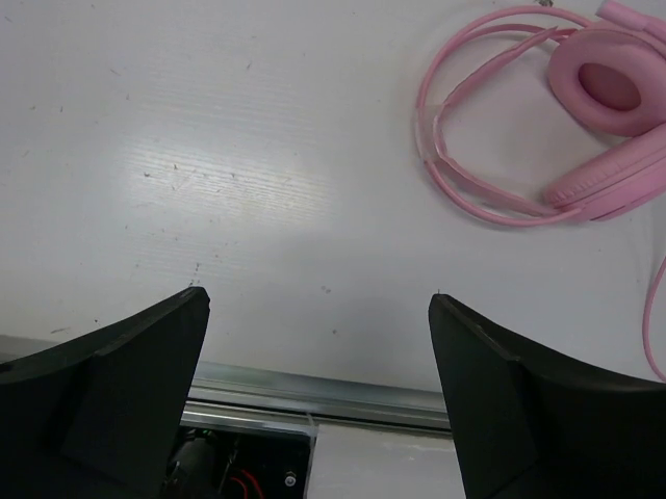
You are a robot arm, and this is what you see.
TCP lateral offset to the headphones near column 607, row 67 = Right 21.9 cm.
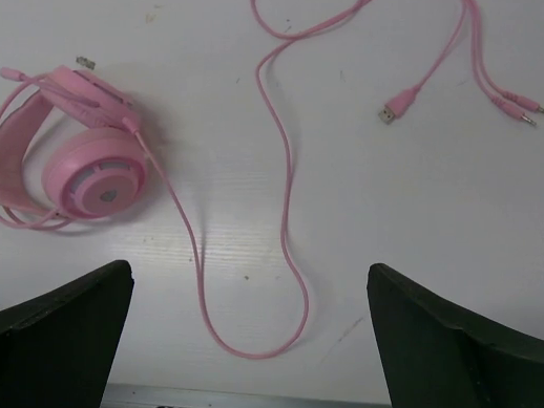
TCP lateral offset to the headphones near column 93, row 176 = Left 15.9 cm.
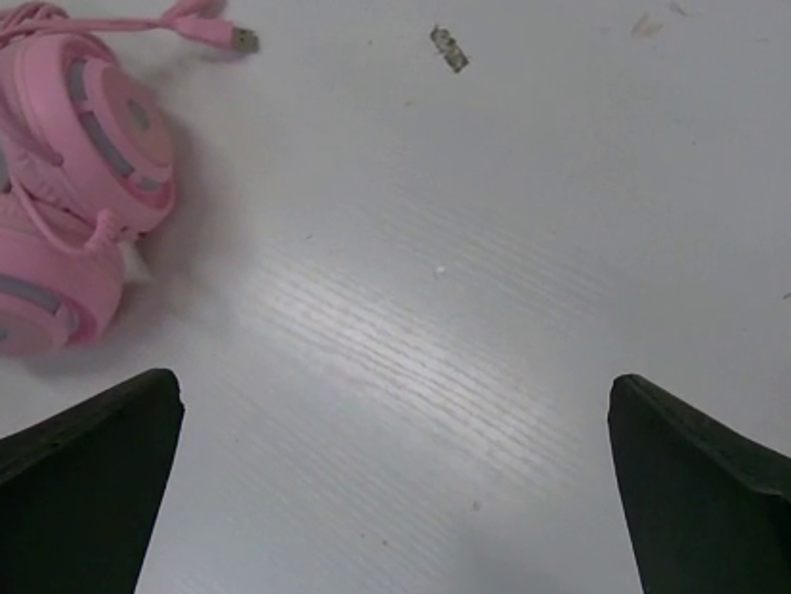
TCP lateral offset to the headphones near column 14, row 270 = Left 16.7 cm.
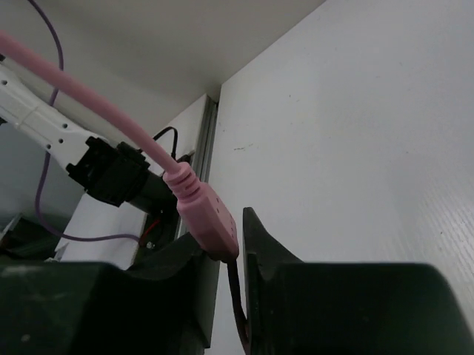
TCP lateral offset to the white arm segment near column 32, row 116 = Left 28.7 cm.
